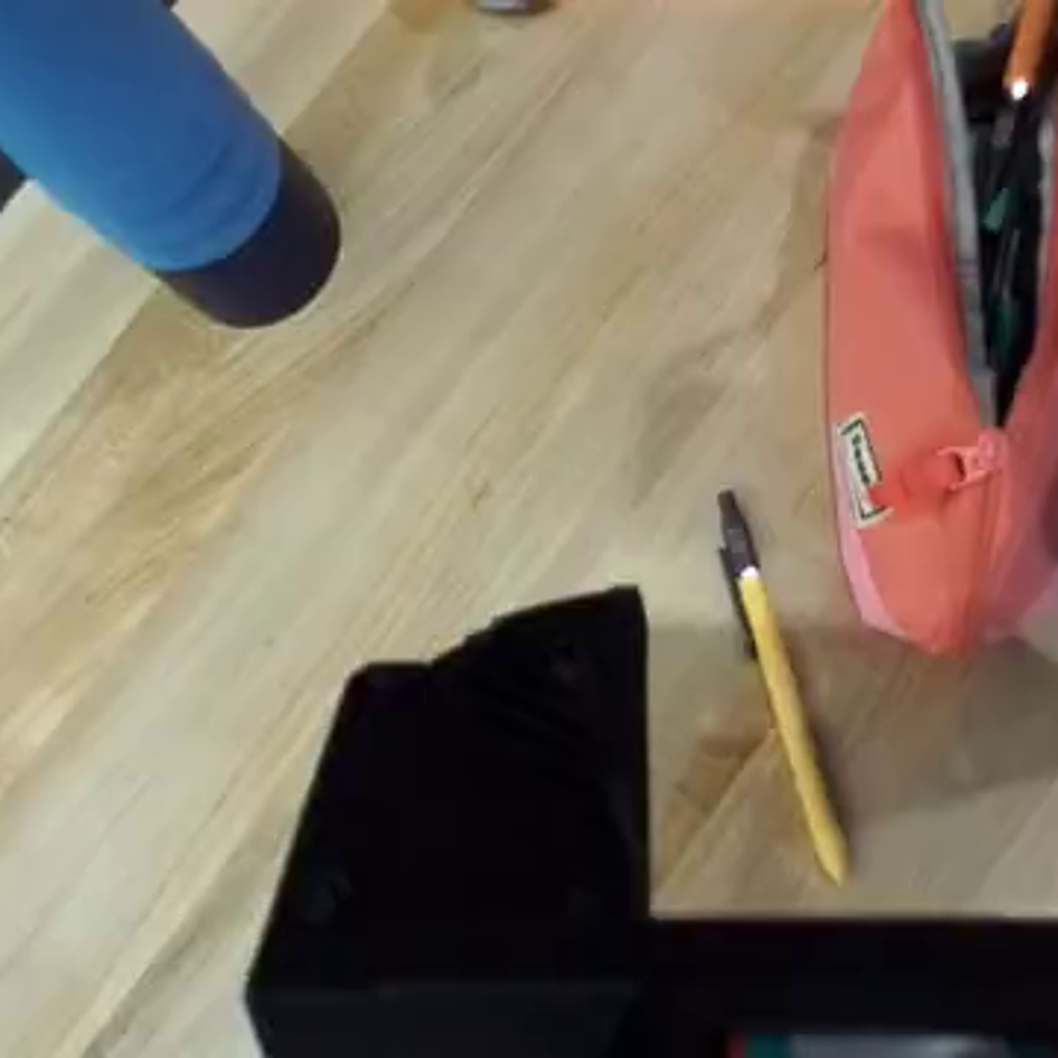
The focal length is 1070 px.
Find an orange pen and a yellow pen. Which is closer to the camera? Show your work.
Orange pen: at (1024, 45), depth ≈ 34.4 cm
Yellow pen: at (783, 706), depth ≈ 38.8 cm
Comparison: 34.4 < 38.8
Answer: orange pen
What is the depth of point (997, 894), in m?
0.377
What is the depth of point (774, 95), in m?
0.445
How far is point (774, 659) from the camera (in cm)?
39.2
